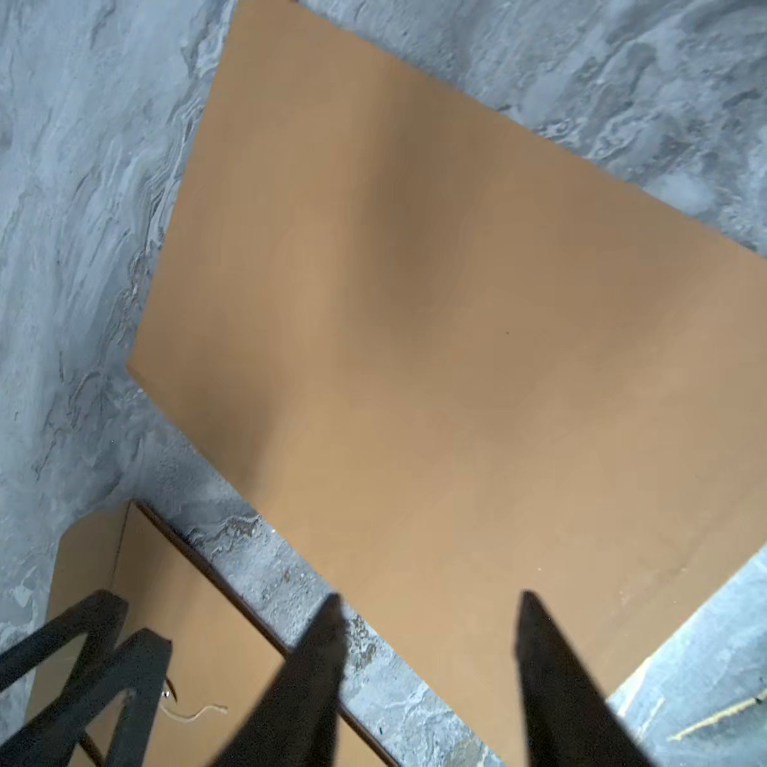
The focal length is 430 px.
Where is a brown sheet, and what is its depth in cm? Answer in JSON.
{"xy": [497, 379], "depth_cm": 19.8}
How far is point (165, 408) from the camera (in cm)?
29.7
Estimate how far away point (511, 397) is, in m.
0.196
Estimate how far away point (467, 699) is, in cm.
22.3
